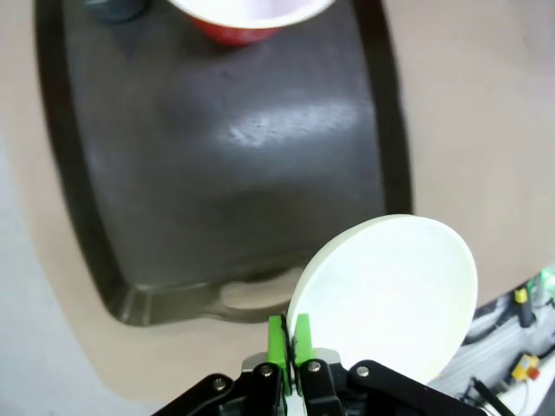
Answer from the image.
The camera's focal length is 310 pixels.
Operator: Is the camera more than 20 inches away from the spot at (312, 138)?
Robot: No.
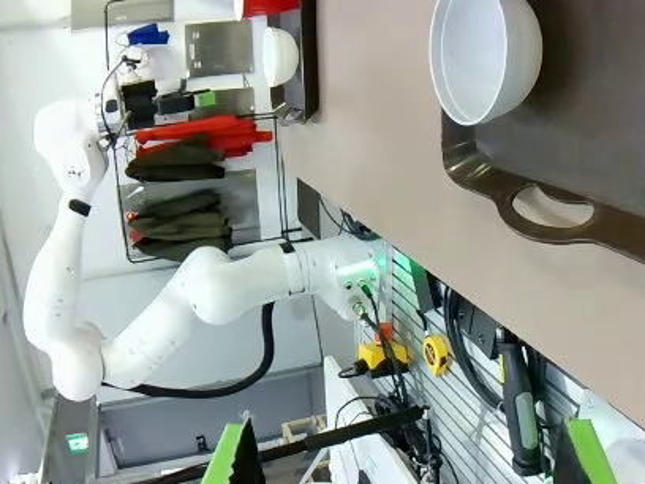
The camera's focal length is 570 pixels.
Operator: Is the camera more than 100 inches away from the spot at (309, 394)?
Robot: Yes.
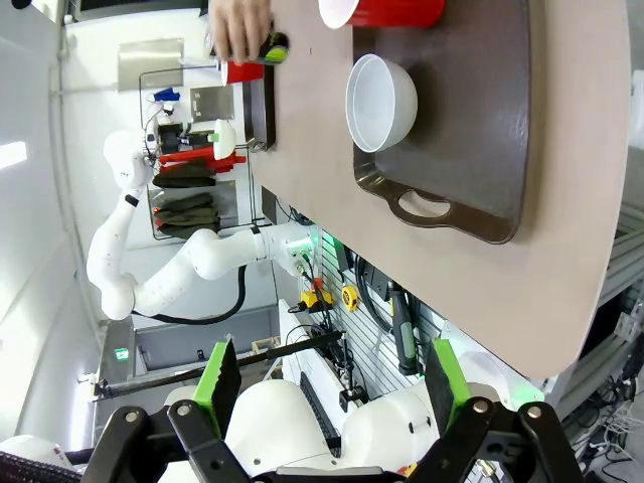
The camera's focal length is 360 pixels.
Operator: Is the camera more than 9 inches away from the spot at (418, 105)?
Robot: Yes.
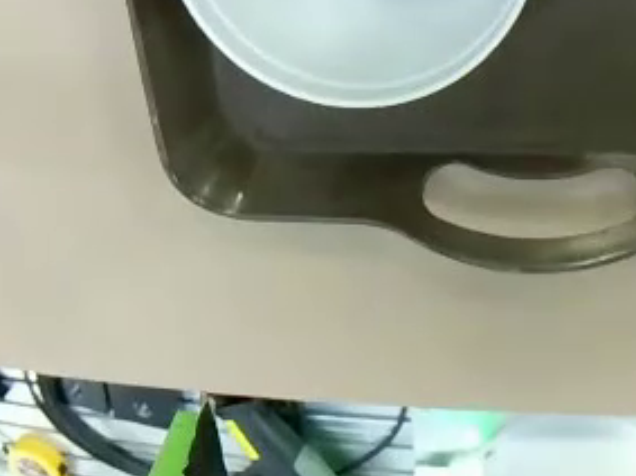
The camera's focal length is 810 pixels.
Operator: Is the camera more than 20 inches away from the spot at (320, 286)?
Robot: No.
